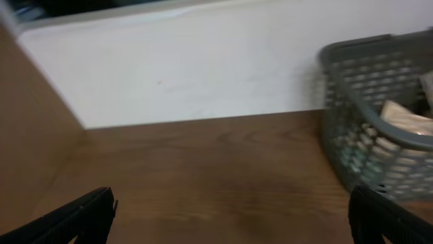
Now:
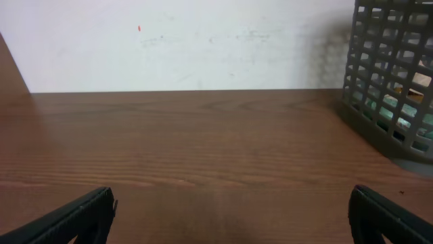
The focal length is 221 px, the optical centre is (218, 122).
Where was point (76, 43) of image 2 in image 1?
[114, 95]
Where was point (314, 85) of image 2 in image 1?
[308, 108]
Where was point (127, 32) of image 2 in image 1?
[151, 85]
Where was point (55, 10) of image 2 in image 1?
[95, 75]
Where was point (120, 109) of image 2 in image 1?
[155, 145]
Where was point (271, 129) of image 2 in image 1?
[267, 163]
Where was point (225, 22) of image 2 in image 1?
[228, 72]
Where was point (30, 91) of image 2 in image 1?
[85, 128]
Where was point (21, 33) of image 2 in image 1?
[73, 92]
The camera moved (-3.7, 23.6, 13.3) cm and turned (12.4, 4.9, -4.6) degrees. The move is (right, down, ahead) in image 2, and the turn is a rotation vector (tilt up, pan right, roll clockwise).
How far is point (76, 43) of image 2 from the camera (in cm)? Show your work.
Same point in image 1: (114, 95)
Lens distortion: small
Corrected for the turn = (114, 95) rotated by (-12.4, -4.9, 4.6) degrees = (91, 134)
Shift in y = 134 − 43 = 91 px
Pixels from centre = 134 − 122 = 12 px
Depth = (focal length × move down − pixels from centre × move ahead) ÷ shift = (221 × 23.6 − 12 × 13.3) ÷ 91 = (5215.6 − 159.6) ÷ 91 = 5056 ÷ 91 = 55.6 cm
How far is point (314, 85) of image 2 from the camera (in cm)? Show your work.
Same point in image 1: (308, 108)
Lens distortion: small
Corrected for the turn = (308, 108) rotated by (-12.4, -4.9, 4.6) degrees = (287, 162)
Shift in y = 162 − 85 = 77 px
Pixels from centre = 162 − 122 = 40 px
Depth = (focal length × move down − pixels from centre × move ahead) ÷ shift = (221 × 23.6 − 40 × 13.3) ÷ 77 = (5215.6 − 532) ÷ 77 = 4683.6 ÷ 77 = 60.8 cm
